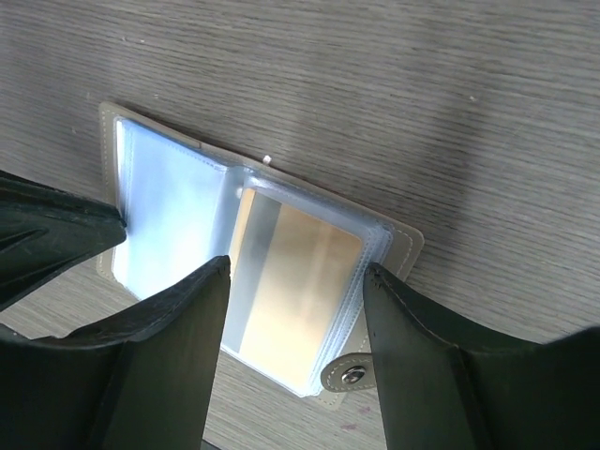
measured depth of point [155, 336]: 7.5 centimeters.
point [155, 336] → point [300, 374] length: 11.7 centimeters.
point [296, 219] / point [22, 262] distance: 11.9 centimeters.
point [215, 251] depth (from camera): 17.4 centimeters.
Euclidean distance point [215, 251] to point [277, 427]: 11.0 centimeters.
